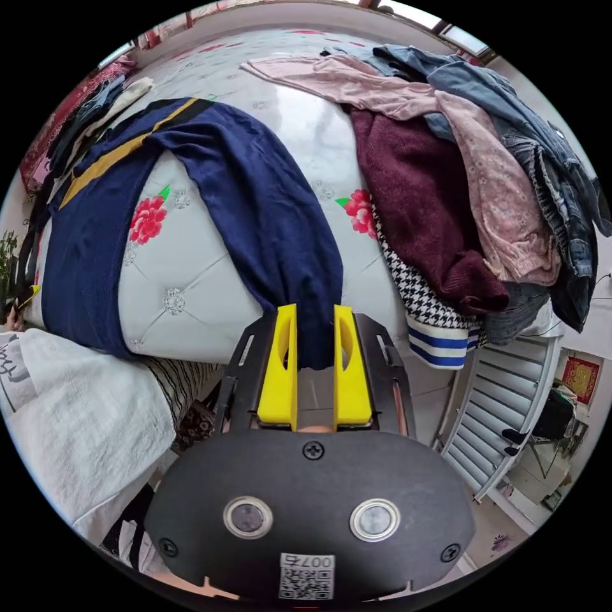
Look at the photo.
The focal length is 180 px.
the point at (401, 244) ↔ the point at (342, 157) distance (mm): 167
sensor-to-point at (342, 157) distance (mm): 213
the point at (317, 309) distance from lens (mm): 211
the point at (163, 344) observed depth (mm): 208
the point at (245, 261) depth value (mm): 200
